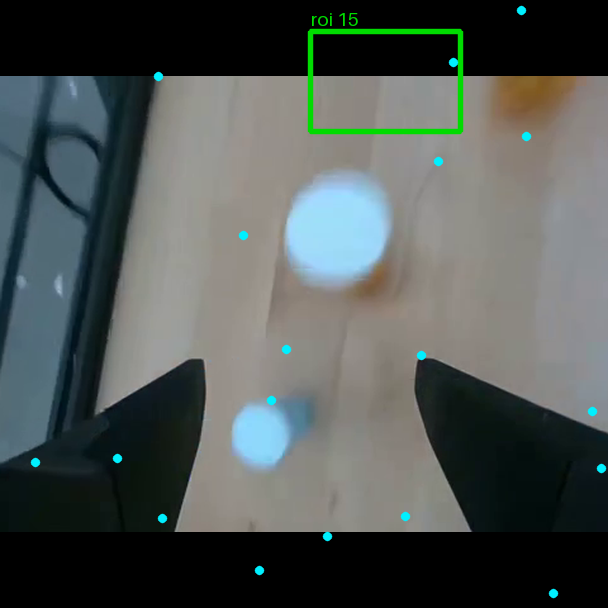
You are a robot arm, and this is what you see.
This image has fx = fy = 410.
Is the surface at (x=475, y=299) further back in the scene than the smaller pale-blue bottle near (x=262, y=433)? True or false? true
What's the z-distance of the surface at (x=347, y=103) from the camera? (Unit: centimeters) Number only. 25.1
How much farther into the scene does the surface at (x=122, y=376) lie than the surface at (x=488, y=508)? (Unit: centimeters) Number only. 18.7
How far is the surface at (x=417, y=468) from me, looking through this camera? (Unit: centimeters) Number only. 21.6
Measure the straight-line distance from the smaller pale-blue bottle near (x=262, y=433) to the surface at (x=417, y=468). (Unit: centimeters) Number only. 9.1
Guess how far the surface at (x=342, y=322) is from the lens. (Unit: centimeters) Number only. 23.5
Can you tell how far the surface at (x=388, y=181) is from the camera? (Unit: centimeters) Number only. 23.9
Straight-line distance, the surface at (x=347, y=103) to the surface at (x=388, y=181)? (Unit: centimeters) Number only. 5.7
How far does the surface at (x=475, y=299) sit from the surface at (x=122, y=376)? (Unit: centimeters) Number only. 22.2
